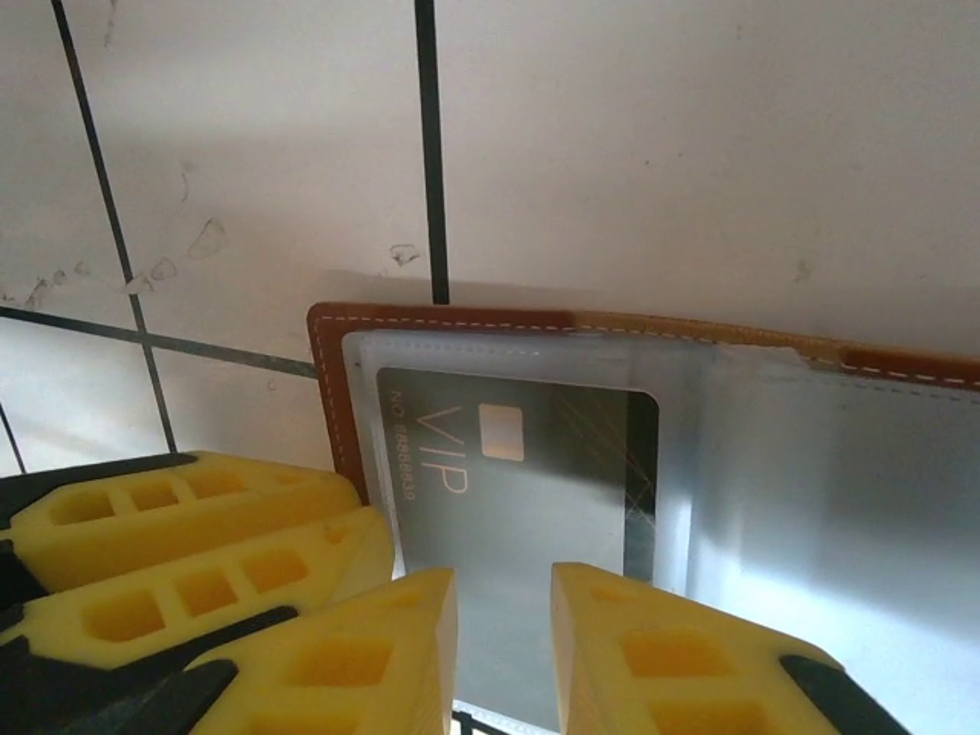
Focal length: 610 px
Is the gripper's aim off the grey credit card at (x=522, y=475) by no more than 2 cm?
Yes.
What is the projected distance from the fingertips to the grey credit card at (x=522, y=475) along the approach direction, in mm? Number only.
23
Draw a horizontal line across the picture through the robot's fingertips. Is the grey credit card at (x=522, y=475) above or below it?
Above.
